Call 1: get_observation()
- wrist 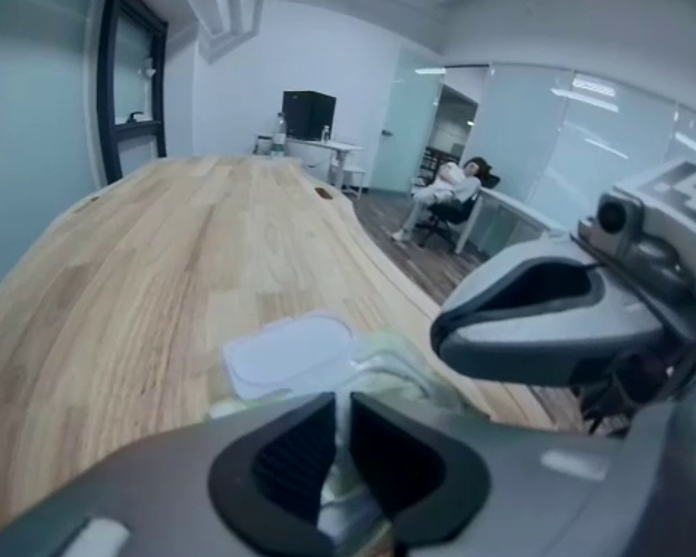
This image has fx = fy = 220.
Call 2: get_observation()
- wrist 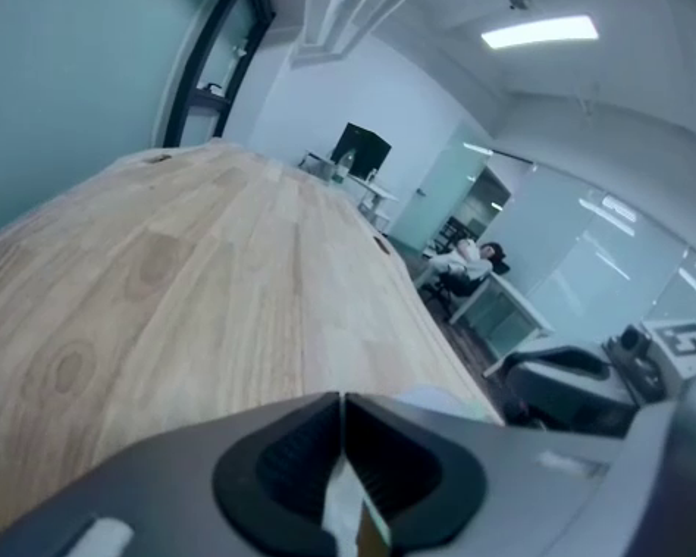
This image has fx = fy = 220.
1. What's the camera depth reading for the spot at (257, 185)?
Depth: 0.58m.
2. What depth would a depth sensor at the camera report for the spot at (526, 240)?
About 2.56m from the camera.
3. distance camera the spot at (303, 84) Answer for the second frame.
Estimated at 2.33m.
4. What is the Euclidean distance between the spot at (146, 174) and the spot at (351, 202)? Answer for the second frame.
I'd say 0.87m.
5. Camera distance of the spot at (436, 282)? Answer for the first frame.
About 1.85m from the camera.
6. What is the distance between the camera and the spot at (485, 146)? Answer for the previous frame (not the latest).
I'd estimate 2.53m.
